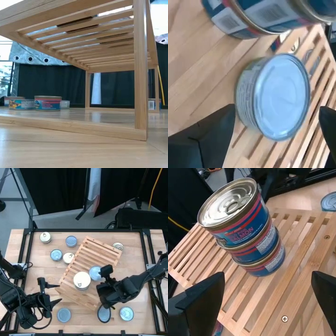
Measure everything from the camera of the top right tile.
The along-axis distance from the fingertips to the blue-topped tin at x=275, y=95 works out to 3.2 cm.
